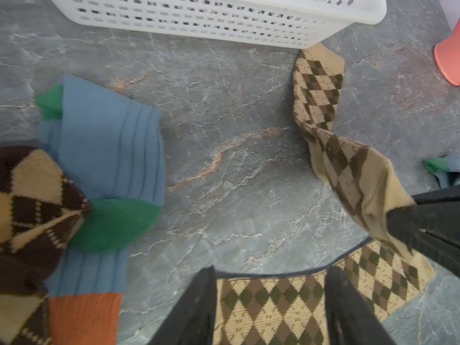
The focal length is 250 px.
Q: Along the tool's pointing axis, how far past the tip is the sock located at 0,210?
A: 7.0 centimeters
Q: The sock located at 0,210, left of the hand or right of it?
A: Left
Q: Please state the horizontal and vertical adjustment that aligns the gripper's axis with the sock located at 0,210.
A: 18.0 centimeters to the left, then 2.9 centimeters down
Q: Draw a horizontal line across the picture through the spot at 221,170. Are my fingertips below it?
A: Yes
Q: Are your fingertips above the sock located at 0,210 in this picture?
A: No
